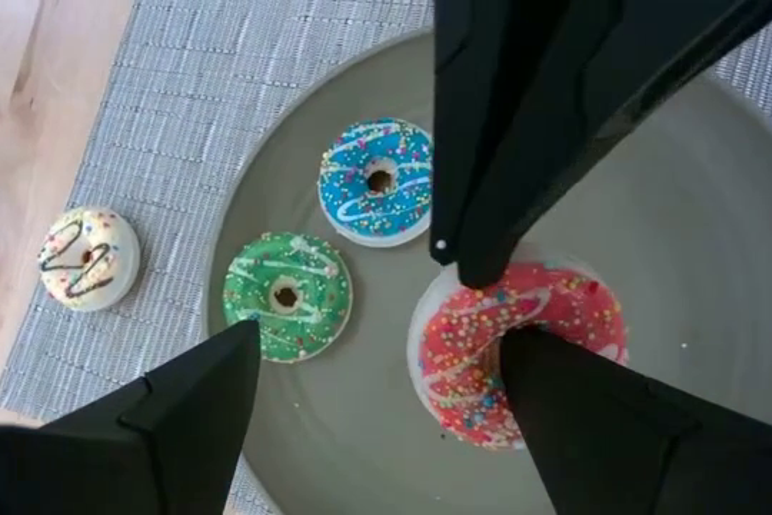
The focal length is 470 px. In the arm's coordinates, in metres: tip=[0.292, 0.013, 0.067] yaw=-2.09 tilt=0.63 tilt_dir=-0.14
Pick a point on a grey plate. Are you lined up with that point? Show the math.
Grey plate: pixel (724, 243)
Where the gripper would land if lowered straight down: (415, 352)
Offset right in the picture ≈ 0.101 m
Offset up in the picture ≈ 0.033 m
Picture right, in the arm's axes = (cos(yaw), sin(yaw)) = (cos(-2.09), sin(-2.09)) = (-0.496, -0.868)
Picture up, in the arm's axes = (-sin(yaw), cos(yaw)) = (0.868, -0.496)
Move = offset right * picture right + offset up * picture up = 0.101 * (-0.496, -0.868) + 0.033 * (0.868, -0.496) = (-0.021, -0.104) m
Goal = tip + move = (0.292, 0.013) + (-0.021, -0.104) = (0.271, -0.091) m
Distance to move = sqrt((-0.021)^2 + (-0.104)^2) = 0.106 m
Lined up (within 0.02 m)? 0.106 >= 0.02, so no
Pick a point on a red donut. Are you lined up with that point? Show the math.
Red donut: pixel (463, 345)
Where the gripper would land if lowered straight down: (415, 352)
Offset right in the picture ≈ 0.019 m
Offset up in the picture ≈ -0.001 m
Picture right, in the arm's axes = (cos(yaw), sin(yaw)) = (cos(-2.09), sin(-2.09)) = (-0.496, -0.868)
Picture up, in the arm's axes = (-sin(yaw), cos(yaw)) = (0.868, -0.496)
Move = offset right * picture right + offset up * picture up = 0.019 * (-0.496, -0.868) + (-0.001) * (0.868, -0.496) = (-0.010, -0.016) m
Goal = tip + move = (0.292, 0.013) + (-0.010, -0.016) = (0.282, -0.003) m
Distance to move = sqrt((-0.010)^2 + (-0.016)^2) = 0.019 m
Lined up (within 0.02 m)? 0.019 < 0.02, so yes
